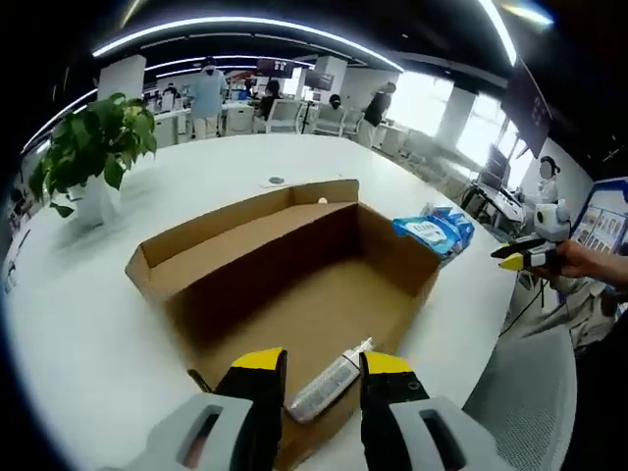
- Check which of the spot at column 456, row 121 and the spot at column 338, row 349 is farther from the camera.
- The spot at column 456, row 121.
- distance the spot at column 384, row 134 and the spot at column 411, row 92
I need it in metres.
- Estimated: 1.42 m.
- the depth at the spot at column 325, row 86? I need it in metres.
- The camera is 2.62 m from the spot at column 325, row 86.
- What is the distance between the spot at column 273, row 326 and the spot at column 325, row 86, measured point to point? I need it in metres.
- Just about 3.77 m.
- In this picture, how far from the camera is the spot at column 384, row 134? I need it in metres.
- Approximately 3.78 m.
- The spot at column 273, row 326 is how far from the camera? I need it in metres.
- 0.23 m or so.
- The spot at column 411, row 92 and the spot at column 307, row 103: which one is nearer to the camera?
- Closer: the spot at column 307, row 103
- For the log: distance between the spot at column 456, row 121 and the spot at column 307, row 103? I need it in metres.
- They're about 3.04 m apart.
